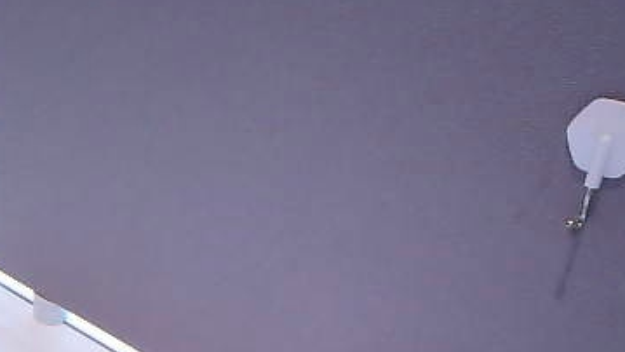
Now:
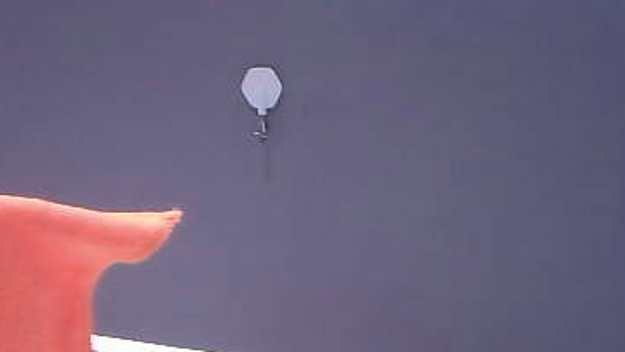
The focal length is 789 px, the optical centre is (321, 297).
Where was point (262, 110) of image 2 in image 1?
[593, 179]
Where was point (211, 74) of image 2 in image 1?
[515, 86]
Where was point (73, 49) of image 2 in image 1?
out of view
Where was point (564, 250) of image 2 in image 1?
out of view
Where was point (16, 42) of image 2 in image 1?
out of view
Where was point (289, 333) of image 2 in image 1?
out of view
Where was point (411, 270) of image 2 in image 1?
out of view
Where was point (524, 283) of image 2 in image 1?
out of view
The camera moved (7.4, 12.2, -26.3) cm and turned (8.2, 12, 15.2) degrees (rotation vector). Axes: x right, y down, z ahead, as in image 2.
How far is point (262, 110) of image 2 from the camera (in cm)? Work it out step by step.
In image 1: (593, 179)
Lens distortion: small
Without the rotation = (593, 179) rotated by (-8.2, -12, -15.2) degrees = (394, 253)
Disparity in y = 253 - 110 = 143 px
Pixels from centre = 253 - 297 = -44 px
Depth = (focal length * move down - pixels from centre * move ahead) / disparity = (789 * 12.2 - (-44) * (-26.3)) / 143 = (9625.8 - 1157.2) / 143 = 8468.6 / 143 = 59.2 cm
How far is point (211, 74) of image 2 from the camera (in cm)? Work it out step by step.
In image 1: (515, 86)
Lens distortion: small
Without the rotation = (515, 86) rotated by (-8.2, -12, -15.2) degrees = (301, 186)
Disparity in y = 186 - 74 = 112 px
Pixels from centre = 186 - 297 = -111 px
Depth = (focal length * move down - pixels from centre * move ahead) / disparity = (789 * 12.2 - (-111) * (-26.3)) / 112 = (9625.8 - 2919.3) / 112 = 6706.5 / 112 = 59.9 cm
